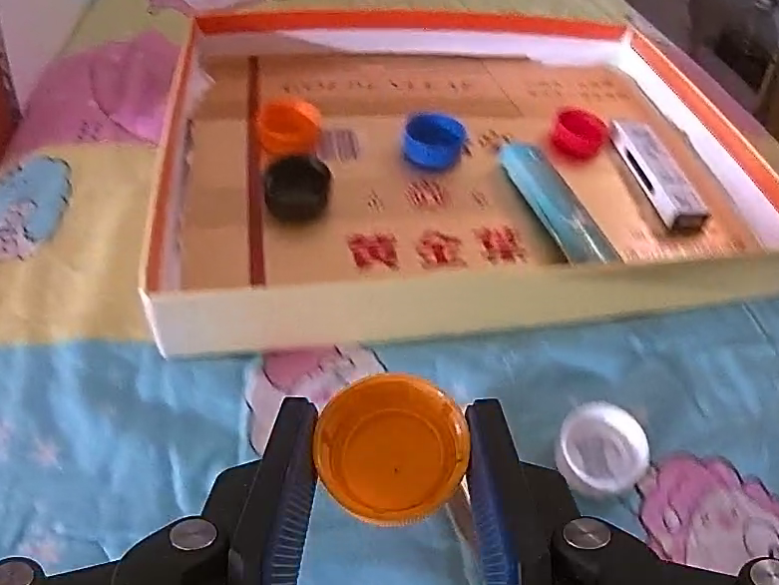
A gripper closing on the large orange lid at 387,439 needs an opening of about 3.0 centimeters.
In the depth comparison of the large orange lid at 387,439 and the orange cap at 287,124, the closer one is the large orange lid.
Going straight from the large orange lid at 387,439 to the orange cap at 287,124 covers 21.1 centimeters.
